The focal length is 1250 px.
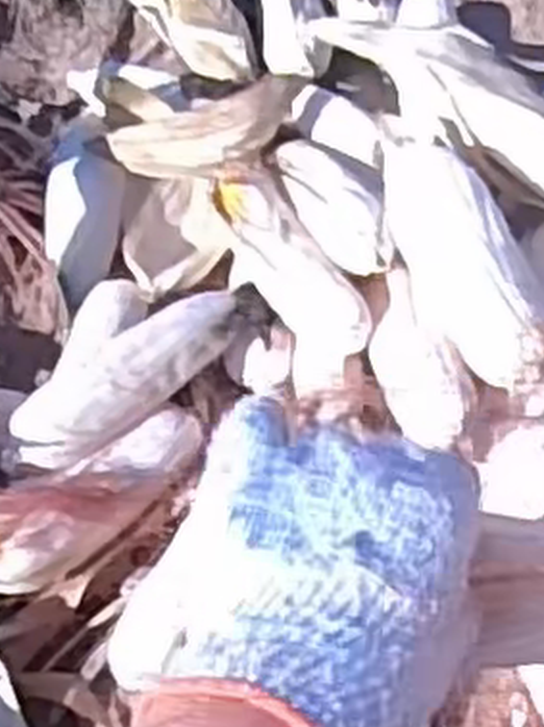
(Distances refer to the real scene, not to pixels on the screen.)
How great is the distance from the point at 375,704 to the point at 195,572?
7.1cm

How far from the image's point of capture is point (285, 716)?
0.318 m

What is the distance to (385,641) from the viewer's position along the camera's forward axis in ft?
1.113

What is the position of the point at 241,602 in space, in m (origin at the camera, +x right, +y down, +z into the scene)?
(-0.008, 0.067, 0.351)

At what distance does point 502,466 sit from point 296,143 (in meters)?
0.330

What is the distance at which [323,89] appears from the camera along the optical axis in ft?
3.400

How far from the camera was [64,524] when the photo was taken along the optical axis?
2.633ft

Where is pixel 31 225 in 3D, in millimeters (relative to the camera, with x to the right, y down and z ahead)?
(-192, -111, 1030)

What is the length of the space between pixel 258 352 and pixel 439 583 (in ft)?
1.852

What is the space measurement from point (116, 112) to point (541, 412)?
1.378 feet

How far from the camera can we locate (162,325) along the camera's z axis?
2.892 ft

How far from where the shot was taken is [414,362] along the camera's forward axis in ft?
2.836

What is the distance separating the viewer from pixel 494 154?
3.060 ft

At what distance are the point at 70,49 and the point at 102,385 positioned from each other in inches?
17.18

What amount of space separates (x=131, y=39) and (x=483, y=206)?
16.88 inches

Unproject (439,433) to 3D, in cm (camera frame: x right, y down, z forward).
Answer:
(11.2, 4.7, 82.6)

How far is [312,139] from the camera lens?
1.011 metres

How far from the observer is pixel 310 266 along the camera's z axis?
2.946 feet
